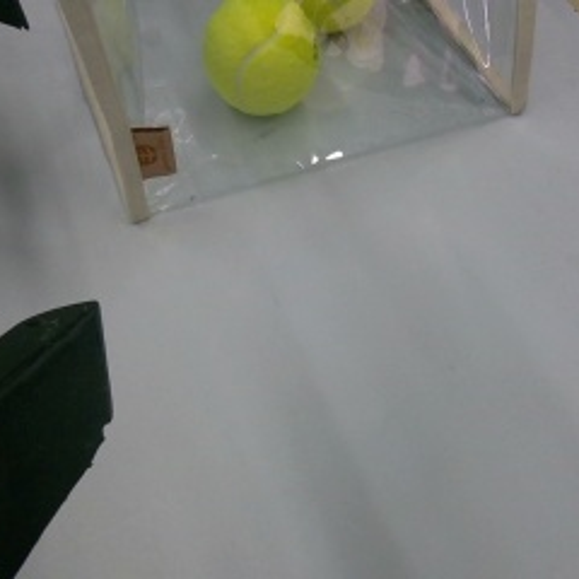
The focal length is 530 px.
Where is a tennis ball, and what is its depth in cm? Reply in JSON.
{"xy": [264, 56], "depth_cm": 28.1}
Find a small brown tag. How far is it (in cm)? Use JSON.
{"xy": [153, 138], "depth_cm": 24.2}
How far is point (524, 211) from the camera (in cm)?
29.8
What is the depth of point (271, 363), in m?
0.249
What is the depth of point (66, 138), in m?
0.308
